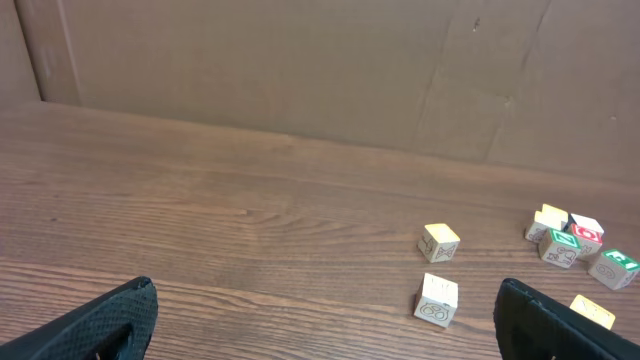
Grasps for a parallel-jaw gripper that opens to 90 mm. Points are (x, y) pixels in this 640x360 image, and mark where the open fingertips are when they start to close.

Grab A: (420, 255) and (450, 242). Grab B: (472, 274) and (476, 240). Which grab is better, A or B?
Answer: A

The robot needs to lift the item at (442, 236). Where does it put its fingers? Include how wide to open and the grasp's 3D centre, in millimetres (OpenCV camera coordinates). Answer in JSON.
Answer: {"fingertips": [[412, 234], [459, 264]], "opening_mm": 61, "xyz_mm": [131, 78, 373]}

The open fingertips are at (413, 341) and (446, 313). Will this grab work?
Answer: No

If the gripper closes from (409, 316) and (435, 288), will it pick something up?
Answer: Yes

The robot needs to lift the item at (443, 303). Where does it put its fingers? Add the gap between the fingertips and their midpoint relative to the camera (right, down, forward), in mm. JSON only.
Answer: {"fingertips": [[403, 295], [460, 316]], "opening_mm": 53, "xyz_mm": [103, 117, 302]}

